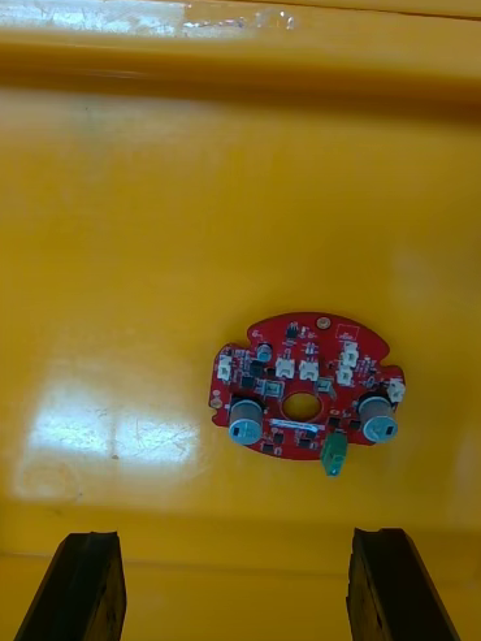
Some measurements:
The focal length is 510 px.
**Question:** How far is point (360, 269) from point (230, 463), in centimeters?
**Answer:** roughly 12.4 centimeters

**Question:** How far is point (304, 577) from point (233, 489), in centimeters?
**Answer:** roughly 7.7 centimeters

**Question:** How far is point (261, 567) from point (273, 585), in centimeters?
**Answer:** roughly 1.2 centimeters

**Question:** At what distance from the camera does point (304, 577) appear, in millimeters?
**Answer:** I'd say 306 millimeters.

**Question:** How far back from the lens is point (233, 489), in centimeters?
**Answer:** About 28.3 centimeters from the camera.

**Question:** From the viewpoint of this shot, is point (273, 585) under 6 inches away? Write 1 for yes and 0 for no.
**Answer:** 0

